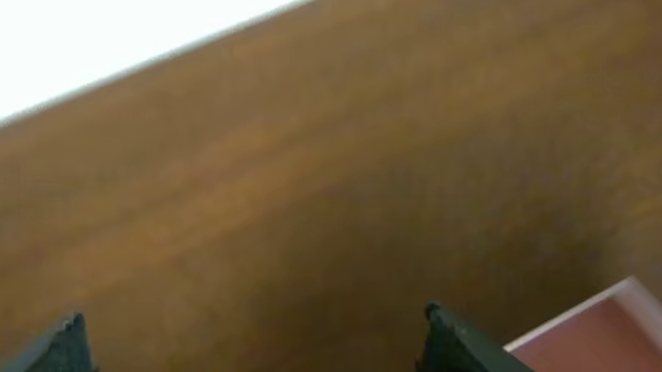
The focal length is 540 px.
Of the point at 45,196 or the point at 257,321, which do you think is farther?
the point at 45,196

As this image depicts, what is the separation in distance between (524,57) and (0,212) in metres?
0.353

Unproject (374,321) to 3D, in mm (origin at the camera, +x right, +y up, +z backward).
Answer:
(21, -69, -288)

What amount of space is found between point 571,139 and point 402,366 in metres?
0.171

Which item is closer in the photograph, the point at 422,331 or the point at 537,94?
the point at 422,331

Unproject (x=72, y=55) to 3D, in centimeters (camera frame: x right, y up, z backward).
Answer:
(-17.1, 8.6, -33.5)

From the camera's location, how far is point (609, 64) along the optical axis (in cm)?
37.0

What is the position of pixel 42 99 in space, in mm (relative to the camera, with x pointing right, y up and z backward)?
(-201, 60, -352)

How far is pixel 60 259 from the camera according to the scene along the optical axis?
11.87 inches

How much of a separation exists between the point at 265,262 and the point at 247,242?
1.6 cm

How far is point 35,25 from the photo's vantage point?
0.304 meters

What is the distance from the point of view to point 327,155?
0.336 m

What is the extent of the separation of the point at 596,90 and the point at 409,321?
19.4 centimetres

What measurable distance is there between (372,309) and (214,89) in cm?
17.9

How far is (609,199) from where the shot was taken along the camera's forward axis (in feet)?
1.059

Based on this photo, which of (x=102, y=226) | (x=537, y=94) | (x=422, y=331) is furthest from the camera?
(x=537, y=94)

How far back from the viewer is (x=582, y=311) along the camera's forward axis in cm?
20.7

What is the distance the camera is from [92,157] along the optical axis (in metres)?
0.335

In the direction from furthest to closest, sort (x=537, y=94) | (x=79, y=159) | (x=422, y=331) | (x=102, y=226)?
1. (x=537, y=94)
2. (x=79, y=159)
3. (x=102, y=226)
4. (x=422, y=331)

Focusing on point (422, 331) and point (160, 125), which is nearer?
point (422, 331)

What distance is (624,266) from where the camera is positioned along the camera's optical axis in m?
0.304

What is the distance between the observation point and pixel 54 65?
0.335 metres

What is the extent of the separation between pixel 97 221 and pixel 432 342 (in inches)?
10.58
